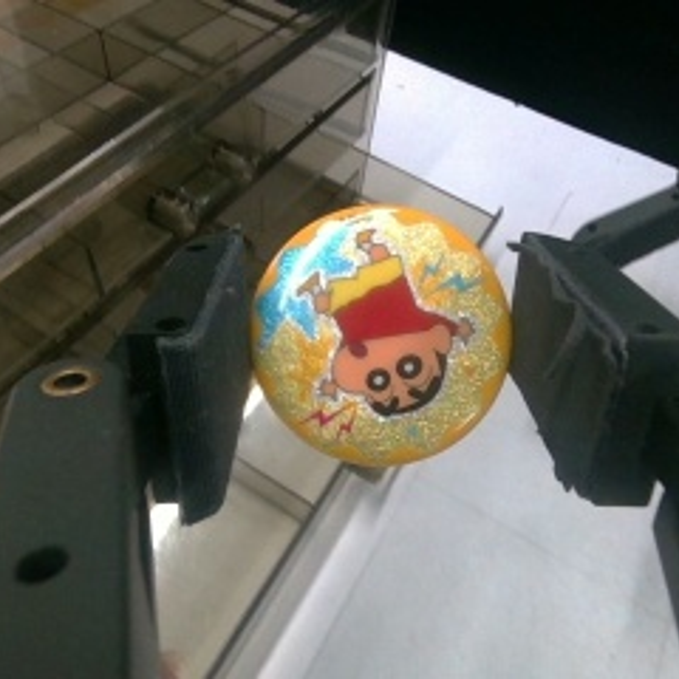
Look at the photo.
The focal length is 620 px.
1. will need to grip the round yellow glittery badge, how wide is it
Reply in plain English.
I'd say 41 millimeters.
